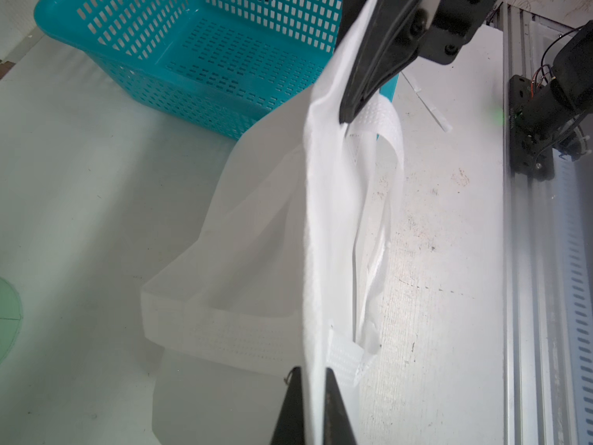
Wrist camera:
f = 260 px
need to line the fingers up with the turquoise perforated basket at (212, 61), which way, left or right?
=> Left.
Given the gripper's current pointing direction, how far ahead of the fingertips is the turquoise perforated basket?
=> 39.5 centimeters.
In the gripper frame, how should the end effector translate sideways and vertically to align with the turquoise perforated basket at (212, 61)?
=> Left by 15.4 centimeters / up by 12.3 centimeters.
